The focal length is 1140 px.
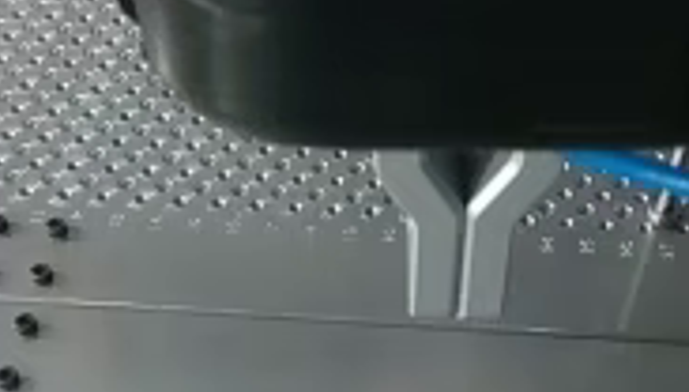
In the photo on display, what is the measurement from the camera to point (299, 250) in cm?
57.1

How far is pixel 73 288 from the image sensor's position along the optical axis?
55.4cm

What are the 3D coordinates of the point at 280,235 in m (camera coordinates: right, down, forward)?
(-0.032, 0.020, 0.578)

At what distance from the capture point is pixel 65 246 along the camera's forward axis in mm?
572

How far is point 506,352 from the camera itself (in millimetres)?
529

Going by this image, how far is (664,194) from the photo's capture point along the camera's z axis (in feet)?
1.92

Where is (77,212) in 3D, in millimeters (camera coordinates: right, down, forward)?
(-136, 9, 588)

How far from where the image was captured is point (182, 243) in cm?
57.4

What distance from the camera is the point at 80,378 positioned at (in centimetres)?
51.9

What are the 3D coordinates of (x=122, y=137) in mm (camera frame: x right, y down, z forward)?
(-120, -32, 625)

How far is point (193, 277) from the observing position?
559 mm

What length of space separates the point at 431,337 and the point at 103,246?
0.17 m

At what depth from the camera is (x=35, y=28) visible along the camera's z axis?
0.69m
